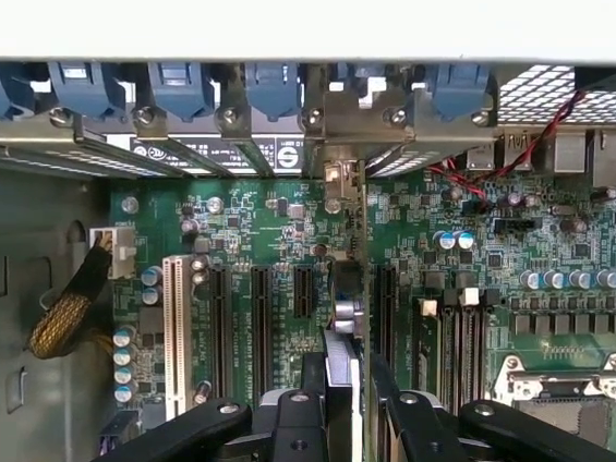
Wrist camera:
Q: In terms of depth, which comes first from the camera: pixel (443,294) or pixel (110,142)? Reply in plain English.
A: The nearer one is pixel (110,142).
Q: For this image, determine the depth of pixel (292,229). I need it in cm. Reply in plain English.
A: It's about 21.5 cm away.
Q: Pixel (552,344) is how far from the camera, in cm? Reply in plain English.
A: It's 21.9 cm away.
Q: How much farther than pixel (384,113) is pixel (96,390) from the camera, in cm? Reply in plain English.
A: Pixel (96,390) sits 10.1 cm further back.
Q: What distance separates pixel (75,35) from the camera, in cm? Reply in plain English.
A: Looks like 6.1 cm.
